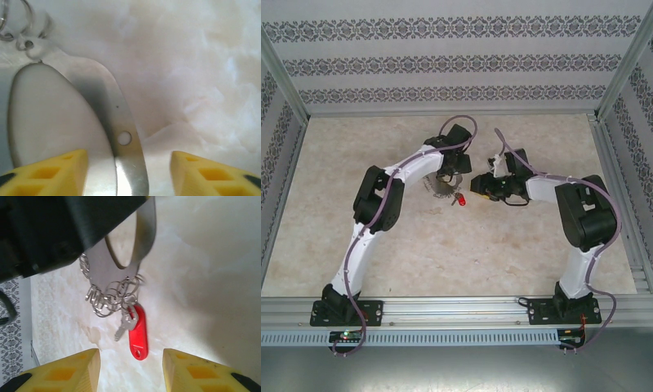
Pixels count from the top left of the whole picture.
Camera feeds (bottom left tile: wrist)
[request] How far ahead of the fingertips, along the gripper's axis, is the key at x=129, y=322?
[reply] 5.5 cm.
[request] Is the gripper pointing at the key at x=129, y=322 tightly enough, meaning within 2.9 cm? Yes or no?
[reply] Yes.
